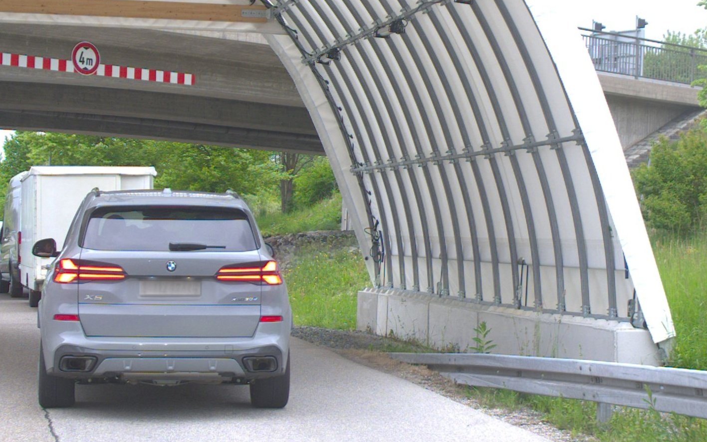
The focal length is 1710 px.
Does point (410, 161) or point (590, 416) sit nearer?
point (590, 416)

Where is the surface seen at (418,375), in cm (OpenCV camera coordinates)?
(67, 159, 1772)

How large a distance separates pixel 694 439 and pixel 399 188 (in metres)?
13.8

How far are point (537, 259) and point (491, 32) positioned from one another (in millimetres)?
2715

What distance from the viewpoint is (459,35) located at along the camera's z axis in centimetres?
1929

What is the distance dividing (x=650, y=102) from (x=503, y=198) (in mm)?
29277

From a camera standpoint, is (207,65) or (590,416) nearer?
(590,416)

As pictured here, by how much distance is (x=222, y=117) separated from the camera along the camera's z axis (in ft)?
153

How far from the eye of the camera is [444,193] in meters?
22.4

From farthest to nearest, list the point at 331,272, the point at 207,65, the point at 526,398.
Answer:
the point at 207,65
the point at 331,272
the point at 526,398

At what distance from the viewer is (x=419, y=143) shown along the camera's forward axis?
22.9 metres

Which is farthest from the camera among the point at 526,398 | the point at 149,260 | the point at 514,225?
the point at 514,225

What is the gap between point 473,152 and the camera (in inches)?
816

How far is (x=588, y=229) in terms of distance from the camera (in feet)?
58.1

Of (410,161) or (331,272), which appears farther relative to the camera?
(331,272)

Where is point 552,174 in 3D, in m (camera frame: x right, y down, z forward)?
(2.12, -0.49, 18.31)

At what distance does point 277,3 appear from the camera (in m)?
25.4

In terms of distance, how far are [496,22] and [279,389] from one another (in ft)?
19.9

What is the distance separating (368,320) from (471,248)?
19.2ft

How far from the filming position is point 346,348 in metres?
21.9

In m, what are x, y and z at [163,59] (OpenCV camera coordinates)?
(-4.36, -3.70, 39.22)

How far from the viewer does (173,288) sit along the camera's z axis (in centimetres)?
1259

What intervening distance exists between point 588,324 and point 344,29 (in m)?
7.67
